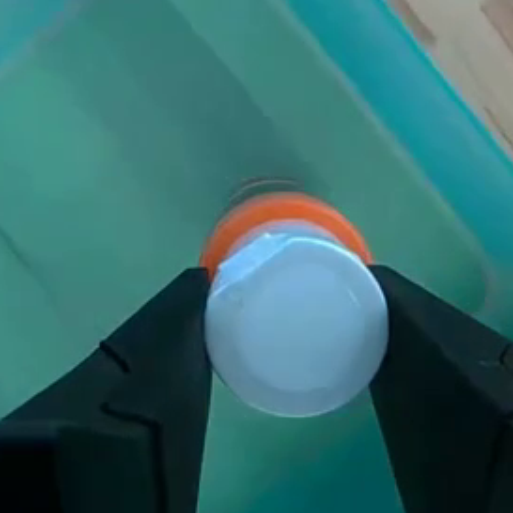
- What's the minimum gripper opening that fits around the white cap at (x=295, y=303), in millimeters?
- About 28 millimeters, judging by the image.
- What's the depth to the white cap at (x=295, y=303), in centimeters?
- Roughly 8.9 centimeters.
